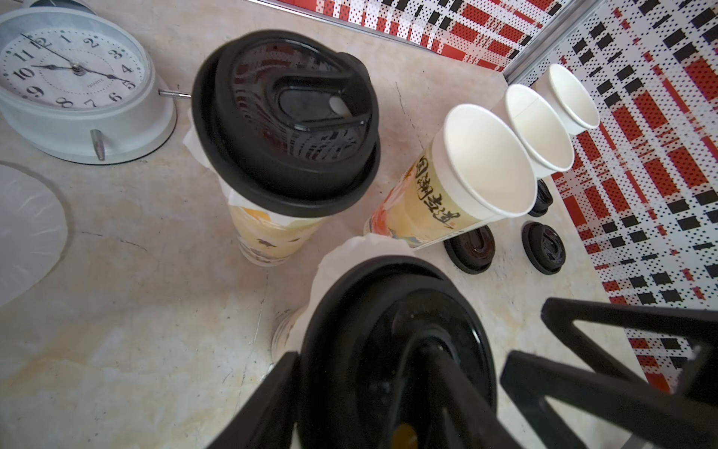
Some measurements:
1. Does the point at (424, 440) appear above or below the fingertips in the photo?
below
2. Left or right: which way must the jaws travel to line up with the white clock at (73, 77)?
left
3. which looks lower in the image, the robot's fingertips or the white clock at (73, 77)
the robot's fingertips
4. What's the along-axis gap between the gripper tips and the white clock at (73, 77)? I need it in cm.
approx. 17 centimeters
